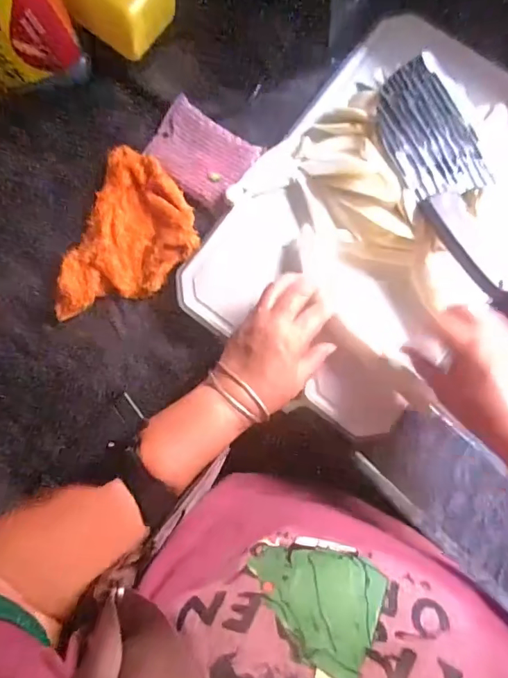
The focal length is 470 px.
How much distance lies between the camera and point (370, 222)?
43.2 centimetres

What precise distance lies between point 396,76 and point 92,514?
0.45 meters

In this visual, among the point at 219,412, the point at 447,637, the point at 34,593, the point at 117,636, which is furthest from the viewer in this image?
the point at 219,412

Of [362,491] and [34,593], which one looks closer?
[34,593]

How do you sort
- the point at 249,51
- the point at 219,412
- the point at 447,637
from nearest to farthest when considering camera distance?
the point at 447,637 < the point at 219,412 < the point at 249,51

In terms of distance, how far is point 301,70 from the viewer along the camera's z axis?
494 millimetres

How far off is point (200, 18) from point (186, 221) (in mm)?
226

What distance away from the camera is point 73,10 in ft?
1.45

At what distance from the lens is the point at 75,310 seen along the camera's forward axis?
1.582 ft

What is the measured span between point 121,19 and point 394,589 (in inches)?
20.65

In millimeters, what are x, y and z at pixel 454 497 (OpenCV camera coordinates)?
(187, 148, 433)

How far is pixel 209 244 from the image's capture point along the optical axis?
0.47 m

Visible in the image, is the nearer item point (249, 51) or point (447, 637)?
point (447, 637)

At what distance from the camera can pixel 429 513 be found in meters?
0.43

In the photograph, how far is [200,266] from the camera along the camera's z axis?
46.8 cm

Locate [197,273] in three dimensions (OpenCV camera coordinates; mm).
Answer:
(-57, -66, 468)

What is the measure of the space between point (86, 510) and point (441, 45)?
52.0 centimetres

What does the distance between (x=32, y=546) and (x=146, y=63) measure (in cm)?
47.1

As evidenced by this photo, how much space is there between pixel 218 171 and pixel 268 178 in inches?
2.08

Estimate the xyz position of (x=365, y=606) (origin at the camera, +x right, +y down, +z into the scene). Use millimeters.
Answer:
(62, 148, 258)

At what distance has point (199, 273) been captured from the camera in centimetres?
46.8

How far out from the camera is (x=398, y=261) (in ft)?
1.42

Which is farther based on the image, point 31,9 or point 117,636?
point 31,9
